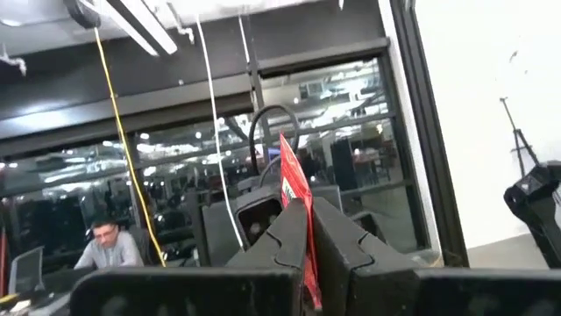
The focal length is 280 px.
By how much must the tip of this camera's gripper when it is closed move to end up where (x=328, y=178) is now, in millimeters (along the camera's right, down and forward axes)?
(529, 193, 3288)

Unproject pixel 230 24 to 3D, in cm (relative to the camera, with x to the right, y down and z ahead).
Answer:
(-59.9, -154.2, 319.4)

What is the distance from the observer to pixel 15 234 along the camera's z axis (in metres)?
3.113

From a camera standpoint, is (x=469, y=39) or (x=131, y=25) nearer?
(x=131, y=25)

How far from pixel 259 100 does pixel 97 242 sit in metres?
2.057

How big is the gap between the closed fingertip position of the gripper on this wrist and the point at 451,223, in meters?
0.561

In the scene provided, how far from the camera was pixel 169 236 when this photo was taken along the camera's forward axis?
10.802 feet

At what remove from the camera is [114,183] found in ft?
10.615

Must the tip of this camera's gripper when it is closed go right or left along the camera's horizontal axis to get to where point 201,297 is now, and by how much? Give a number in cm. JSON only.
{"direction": "left", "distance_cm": 2.0}

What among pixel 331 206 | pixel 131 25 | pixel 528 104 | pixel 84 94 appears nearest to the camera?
pixel 331 206

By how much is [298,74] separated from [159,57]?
1.600 meters

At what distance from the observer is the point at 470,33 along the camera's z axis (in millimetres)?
2612

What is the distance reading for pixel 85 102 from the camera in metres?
3.106

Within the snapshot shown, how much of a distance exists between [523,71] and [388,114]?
1.253 m

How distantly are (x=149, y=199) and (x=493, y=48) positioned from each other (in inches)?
152.74

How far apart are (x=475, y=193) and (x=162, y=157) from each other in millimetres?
3368

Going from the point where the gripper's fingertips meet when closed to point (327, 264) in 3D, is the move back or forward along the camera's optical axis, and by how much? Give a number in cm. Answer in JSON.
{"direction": "back", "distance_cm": 3.1}

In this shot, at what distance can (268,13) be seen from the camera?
320.5 cm

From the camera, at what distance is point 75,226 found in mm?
3171

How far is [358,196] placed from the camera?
3355mm

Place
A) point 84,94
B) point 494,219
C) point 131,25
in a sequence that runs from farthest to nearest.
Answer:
point 84,94
point 494,219
point 131,25

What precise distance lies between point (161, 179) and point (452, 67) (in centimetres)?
332.6

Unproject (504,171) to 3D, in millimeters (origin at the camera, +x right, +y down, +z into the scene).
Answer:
(2103, 102, 2671)

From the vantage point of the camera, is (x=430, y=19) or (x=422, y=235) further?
(x=422, y=235)

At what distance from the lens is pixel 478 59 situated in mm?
2628

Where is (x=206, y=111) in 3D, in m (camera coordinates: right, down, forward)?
(-0.869, -0.554, 3.218)

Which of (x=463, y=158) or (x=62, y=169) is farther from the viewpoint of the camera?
(x=62, y=169)
